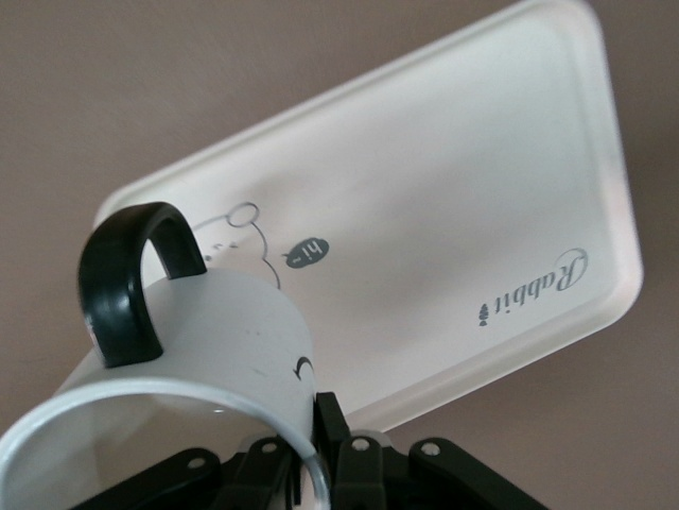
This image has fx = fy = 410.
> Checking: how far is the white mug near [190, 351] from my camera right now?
About 11.1 cm.
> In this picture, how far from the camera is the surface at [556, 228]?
About 27.3 cm.
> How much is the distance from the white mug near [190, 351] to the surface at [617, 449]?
About 38.6 cm.
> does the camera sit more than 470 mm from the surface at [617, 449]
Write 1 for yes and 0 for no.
0
